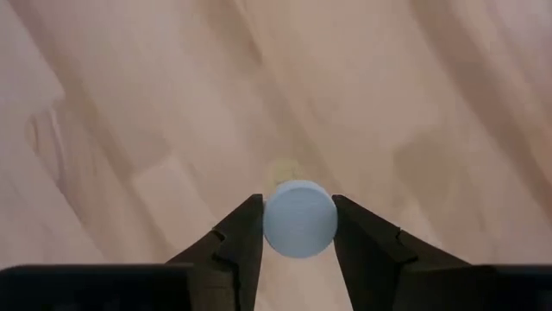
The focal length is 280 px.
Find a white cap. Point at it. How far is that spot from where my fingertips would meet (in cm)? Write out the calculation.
Where the fingertips would meet: at (301, 205), depth ≈ 10.9 cm
White cap: at (299, 217), depth ≈ 9.2 cm
Ahead = object depth - fingertip depth = 9.2 - 10.9 = -1.7 cm
Right of the fingertips ≈ -0.2 cm
Down from the fingertips ≈ 0.1 cm
Total distance = sqrt(ahead^2 + right^2 + down^2) = sqrt((-1.7)^2 + (-0.2)^2 + 0.1^2) = 1.7 cm
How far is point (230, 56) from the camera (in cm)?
20.2
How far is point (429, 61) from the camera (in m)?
0.20
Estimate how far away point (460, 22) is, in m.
0.20
